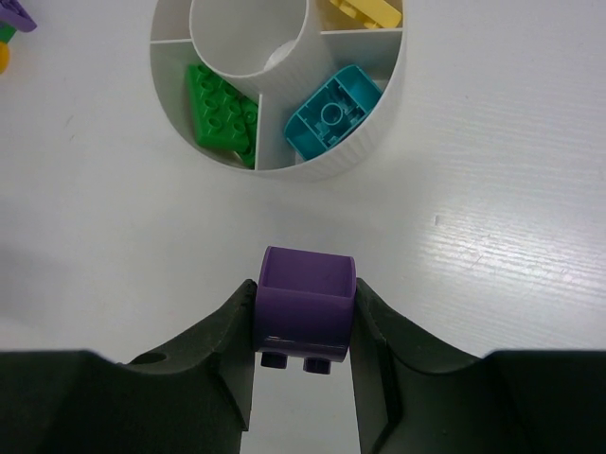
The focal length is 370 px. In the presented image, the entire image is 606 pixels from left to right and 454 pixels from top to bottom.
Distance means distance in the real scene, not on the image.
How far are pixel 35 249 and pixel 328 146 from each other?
12.78 inches

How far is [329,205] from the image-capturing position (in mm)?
290

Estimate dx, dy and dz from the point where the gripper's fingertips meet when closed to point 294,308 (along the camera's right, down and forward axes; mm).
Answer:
(-2, 2, -29)

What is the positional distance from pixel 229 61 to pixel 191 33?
3.3cm

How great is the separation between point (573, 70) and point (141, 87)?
13.29 inches

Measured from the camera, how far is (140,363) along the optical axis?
7.1 cm

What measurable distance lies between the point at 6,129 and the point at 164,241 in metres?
0.215

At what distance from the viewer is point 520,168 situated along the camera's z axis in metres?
0.255

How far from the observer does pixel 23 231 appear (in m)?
0.370

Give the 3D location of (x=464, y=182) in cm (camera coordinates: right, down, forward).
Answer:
(11.2, -3.4, 26.5)

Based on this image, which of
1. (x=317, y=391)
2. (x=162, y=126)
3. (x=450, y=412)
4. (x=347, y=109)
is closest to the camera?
(x=450, y=412)

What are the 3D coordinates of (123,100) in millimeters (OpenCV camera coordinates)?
(-167, -117, 336)

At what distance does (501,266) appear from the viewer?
26.0 cm

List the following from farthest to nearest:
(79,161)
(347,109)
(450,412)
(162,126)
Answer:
(79,161) > (162,126) > (347,109) > (450,412)

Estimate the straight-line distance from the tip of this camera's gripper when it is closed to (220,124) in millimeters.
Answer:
128

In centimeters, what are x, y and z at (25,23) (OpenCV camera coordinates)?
(-26.8, -19.6, 35.0)

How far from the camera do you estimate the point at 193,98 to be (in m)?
0.230

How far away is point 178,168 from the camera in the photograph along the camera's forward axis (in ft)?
1.059

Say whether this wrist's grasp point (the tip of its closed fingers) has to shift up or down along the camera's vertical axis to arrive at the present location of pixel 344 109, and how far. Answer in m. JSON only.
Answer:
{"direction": "up", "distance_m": 0.095}

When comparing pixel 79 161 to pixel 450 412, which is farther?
pixel 79 161

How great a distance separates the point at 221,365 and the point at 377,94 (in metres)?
0.190

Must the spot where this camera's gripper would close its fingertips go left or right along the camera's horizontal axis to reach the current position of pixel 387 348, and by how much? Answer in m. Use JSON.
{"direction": "right", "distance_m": 0.019}

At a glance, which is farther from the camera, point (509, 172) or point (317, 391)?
point (317, 391)

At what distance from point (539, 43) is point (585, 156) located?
8.3 centimetres

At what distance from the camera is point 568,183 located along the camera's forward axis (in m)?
0.248

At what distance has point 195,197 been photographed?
1.048 ft

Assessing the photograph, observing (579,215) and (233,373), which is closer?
(233,373)
